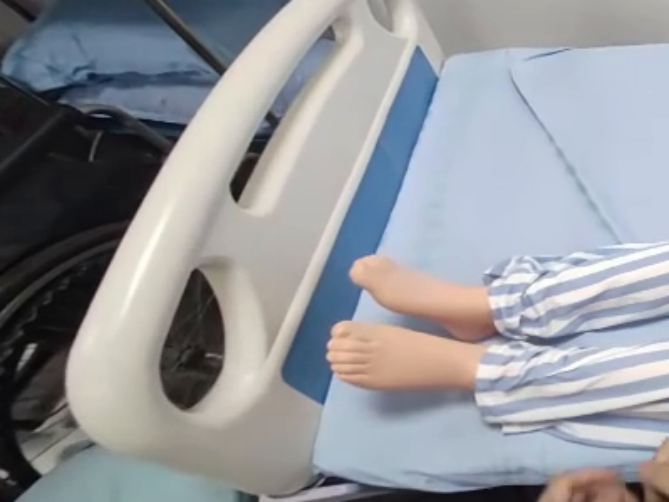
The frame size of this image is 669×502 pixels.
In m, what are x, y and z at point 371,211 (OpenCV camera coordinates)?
(0.043, -0.067, 0.737)

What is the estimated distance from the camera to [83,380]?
1.524ft

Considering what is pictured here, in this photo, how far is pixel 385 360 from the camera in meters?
0.491

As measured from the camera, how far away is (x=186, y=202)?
510mm

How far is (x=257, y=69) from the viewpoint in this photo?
0.590 meters

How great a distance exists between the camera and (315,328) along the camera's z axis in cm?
63.4

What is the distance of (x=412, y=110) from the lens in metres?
0.860

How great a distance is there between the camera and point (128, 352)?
464 millimetres

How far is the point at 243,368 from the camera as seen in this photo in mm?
561

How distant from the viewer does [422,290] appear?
54.0cm

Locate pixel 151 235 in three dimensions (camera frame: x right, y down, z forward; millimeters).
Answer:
(-119, -16, 500)

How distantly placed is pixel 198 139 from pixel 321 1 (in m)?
0.294

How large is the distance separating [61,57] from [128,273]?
1.255m

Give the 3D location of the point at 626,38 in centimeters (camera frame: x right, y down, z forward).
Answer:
(69.2, -74.9, 120.2)

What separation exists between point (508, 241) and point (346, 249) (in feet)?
0.626
